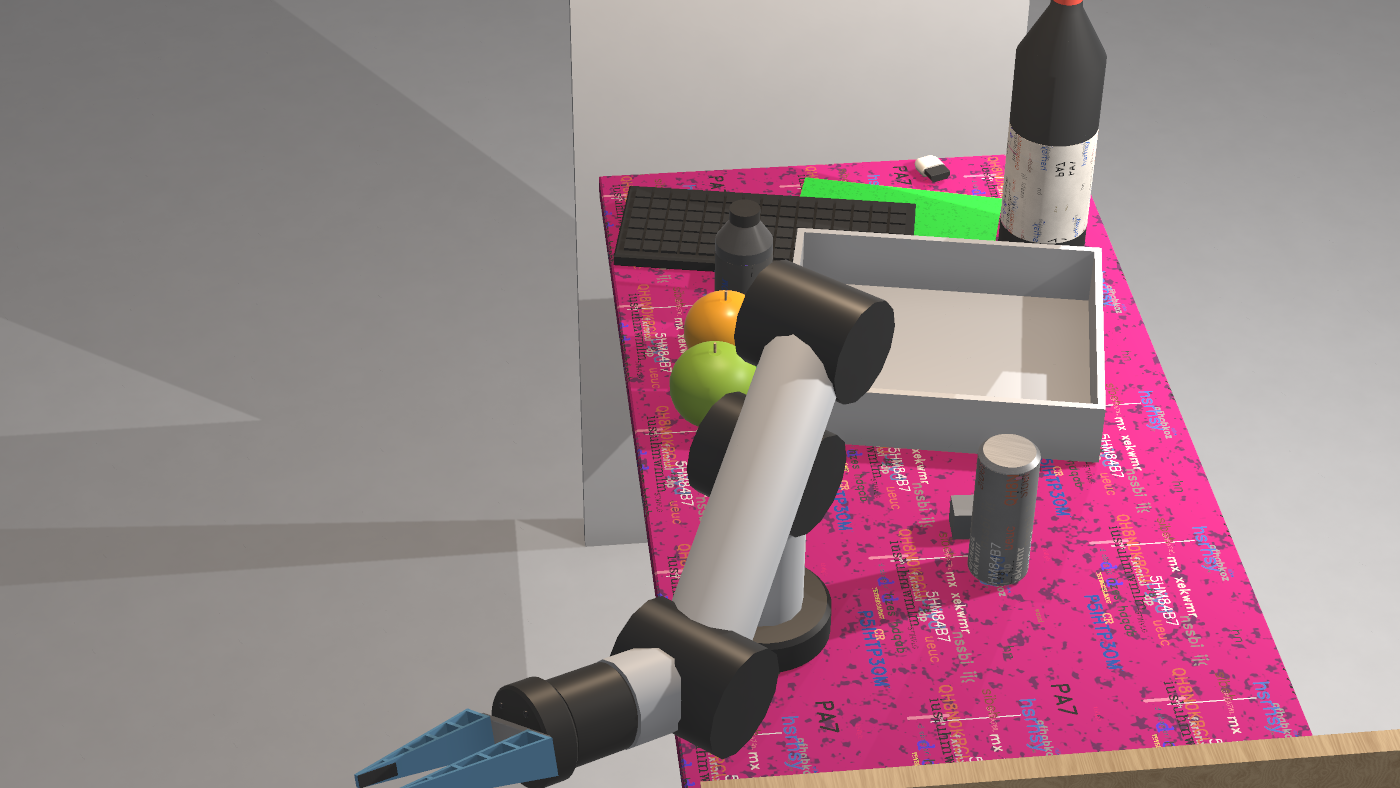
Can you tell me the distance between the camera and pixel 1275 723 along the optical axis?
2113mm

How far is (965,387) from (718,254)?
10.73 inches

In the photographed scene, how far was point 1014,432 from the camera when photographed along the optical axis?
236.1cm

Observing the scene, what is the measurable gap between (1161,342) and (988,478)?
1713 mm

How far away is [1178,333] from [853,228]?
4.344ft

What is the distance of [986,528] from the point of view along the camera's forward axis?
2204 mm

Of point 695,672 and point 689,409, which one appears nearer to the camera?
point 695,672

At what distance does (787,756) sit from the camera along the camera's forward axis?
2080 millimetres

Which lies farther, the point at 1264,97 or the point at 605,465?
the point at 1264,97

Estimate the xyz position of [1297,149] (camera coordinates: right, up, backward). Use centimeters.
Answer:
(98.4, 40.2, -424.0)

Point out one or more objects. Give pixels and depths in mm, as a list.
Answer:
- plug (932, 168): 2745 mm
- bin (974, 341): 2512 mm

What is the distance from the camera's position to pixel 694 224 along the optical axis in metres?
2.643

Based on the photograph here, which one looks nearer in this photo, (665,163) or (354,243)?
(665,163)

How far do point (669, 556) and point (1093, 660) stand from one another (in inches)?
14.99

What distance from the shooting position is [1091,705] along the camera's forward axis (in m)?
2.128

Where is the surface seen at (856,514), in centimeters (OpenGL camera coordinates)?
(14.1, -10.8, -231.6)

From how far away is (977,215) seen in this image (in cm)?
269.0

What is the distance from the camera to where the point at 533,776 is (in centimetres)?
177.3
